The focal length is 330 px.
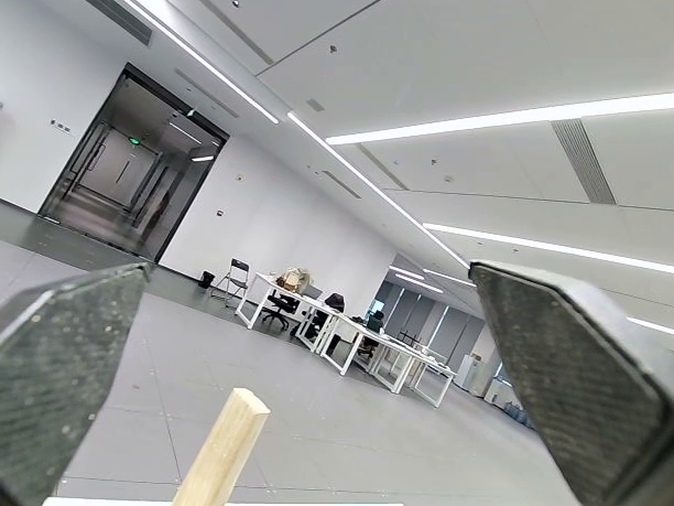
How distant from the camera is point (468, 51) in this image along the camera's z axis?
2.138 metres

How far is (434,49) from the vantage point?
7.330 feet

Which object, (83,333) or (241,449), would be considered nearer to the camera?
(83,333)

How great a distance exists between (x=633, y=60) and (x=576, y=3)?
0.446m

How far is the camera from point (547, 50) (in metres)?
1.929

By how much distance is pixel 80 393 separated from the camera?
71 mm

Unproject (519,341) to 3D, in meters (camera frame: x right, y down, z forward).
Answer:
(0.042, 0.020, 0.078)

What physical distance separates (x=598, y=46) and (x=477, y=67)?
645 mm

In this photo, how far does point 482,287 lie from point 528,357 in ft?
0.065

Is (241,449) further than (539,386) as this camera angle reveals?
Yes

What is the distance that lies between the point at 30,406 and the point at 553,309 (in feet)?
0.340

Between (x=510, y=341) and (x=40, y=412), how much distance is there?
3.99 inches

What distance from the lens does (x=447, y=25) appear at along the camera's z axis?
6.656 ft

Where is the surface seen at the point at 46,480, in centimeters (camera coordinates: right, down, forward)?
(-5.8, 4.6, 6.3)

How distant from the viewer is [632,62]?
1.776 meters

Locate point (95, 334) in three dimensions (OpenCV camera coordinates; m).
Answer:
(-0.055, 0.019, 0.074)

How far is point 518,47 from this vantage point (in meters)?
1.986

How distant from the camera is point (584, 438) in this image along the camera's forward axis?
6.7 centimetres

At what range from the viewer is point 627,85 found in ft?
6.254

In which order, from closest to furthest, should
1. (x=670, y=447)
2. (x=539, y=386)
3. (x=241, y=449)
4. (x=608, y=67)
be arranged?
1. (x=670, y=447)
2. (x=539, y=386)
3. (x=241, y=449)
4. (x=608, y=67)

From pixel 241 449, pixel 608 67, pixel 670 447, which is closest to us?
pixel 670 447

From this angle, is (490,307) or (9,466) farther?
(490,307)

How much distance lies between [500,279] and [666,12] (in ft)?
7.454
